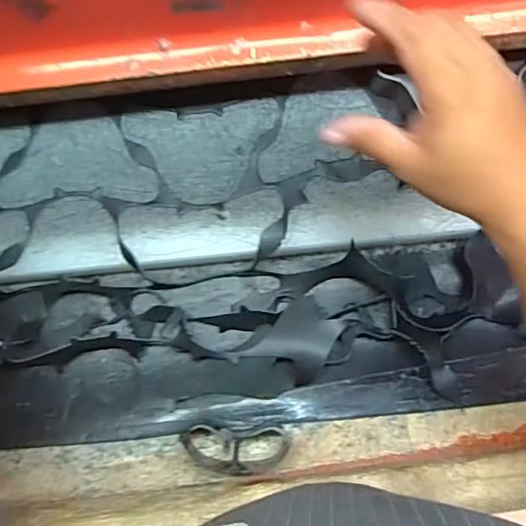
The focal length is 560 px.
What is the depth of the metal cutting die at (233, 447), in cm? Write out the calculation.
Edges: (180, 442), (291, 444)
Real size ~ 9.1 cm
Size in the image = sqrt((291 - 180)**2 + (444 - 442)**2) = 111 px
Depth = focal length * real size / size in the image = 560 * 9.1 / 111 = 45.9 cm
